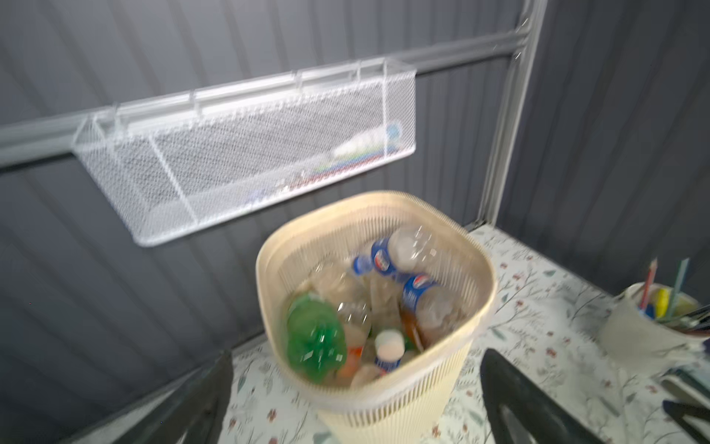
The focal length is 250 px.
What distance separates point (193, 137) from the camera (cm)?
Depth: 25.4 cm.
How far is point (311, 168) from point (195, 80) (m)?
The distance is about 0.185 m.
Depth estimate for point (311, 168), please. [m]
Point (311, 168) sits about 0.358 m away.
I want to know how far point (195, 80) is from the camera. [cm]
Its depth is about 33.2 cm.
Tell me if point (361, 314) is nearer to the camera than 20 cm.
No.
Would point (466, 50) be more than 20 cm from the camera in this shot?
Yes.
